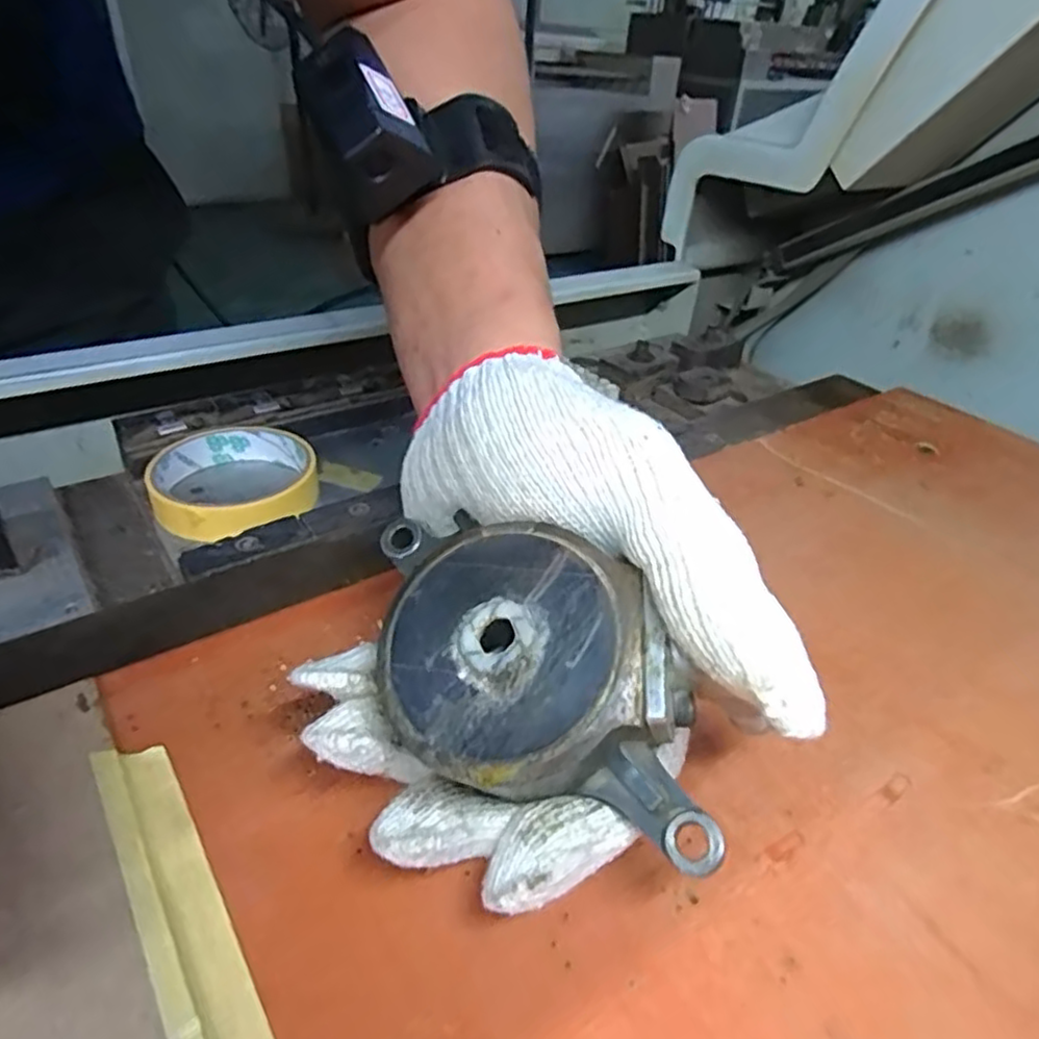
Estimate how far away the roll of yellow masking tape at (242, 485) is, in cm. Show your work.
Opposite edges: (149, 505), (316, 456)
Physical size: about 9.4 cm
Apparent size = sqrt((316 - 149)^2 + (505 - 456)^2) = 174 px
Focal length: about 710 px
Depth = focal length * physical size / apparent size = 710 * 9.4 / 174 = 38.4 cm
